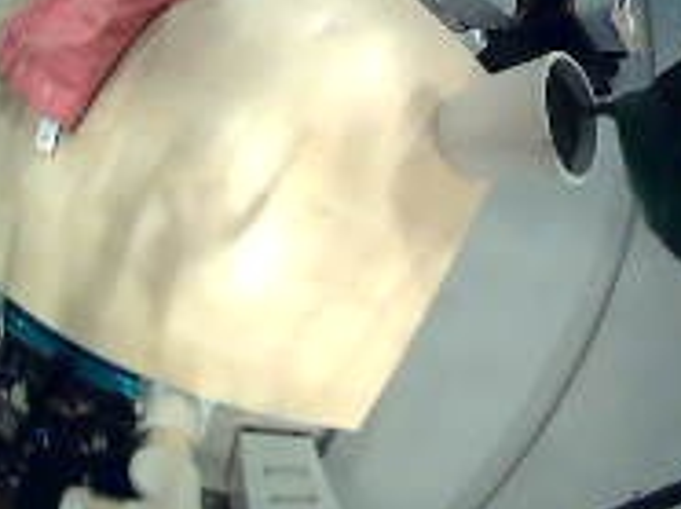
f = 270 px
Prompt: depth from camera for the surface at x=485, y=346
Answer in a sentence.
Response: From the lens, the surface at x=485, y=346 is about 0.784 metres away.

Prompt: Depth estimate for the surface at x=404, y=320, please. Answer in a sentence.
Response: Relative to the camera, the surface at x=404, y=320 sits at a depth of 0.487 metres.

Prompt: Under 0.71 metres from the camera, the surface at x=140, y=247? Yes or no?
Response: Yes

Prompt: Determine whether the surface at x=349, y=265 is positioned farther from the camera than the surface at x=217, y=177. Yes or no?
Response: Yes

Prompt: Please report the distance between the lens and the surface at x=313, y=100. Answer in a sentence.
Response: The range from the camera to the surface at x=313, y=100 is 0.364 metres.

